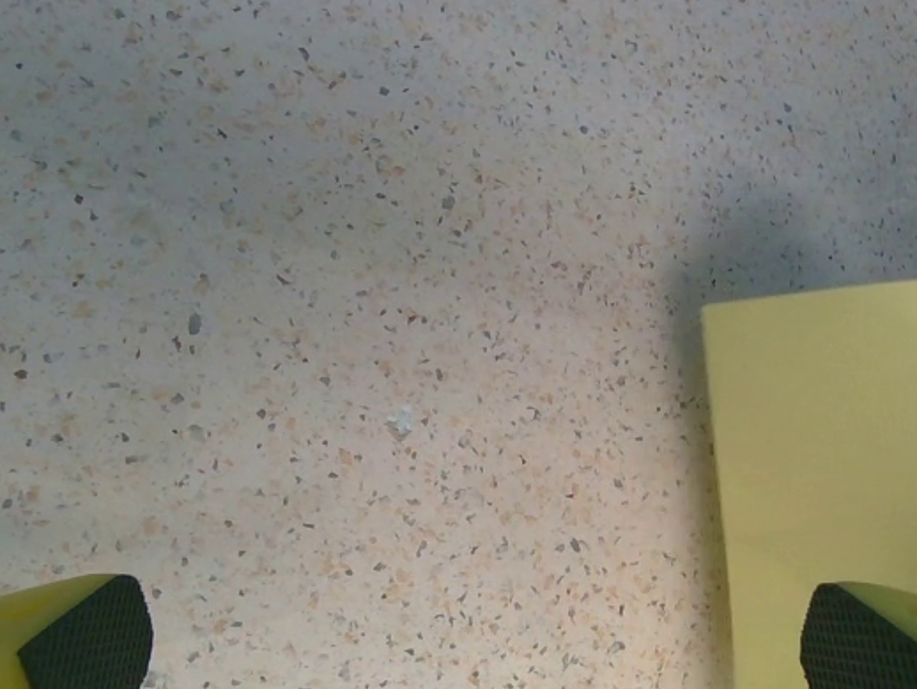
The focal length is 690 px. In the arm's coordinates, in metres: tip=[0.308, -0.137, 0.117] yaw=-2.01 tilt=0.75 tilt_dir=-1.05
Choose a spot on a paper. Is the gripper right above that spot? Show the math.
Paper: pixel (855, 449)
Going straight down, the gripper lands at: (293, 526)
Offset right in the image ≈ 0.167 m
Offset up in the image ≈ 0.020 m
Image right, in the arm's axes = (cos(yaw), sin(yaw)) = (cos(-2.01), sin(-2.01)) = (-0.425, -0.905)
Image up, in the arm's axes = (-sin(yaw), cos(yaw)) = (0.905, -0.425)
Move = offset right * image right + offset up * image up = 0.167 * (-0.425, -0.905) + 0.020 * (0.905, -0.425) = (-0.053, -0.160) m
New position = tip + move = (0.308, -0.137) + (-0.053, -0.160) = (0.255, -0.297) m
Length of the move = sqrt((-0.053)^2 + (-0.160)^2) = 0.169 m
Lined up (within 0.02 m)? 0.169 >= 0.02, so no
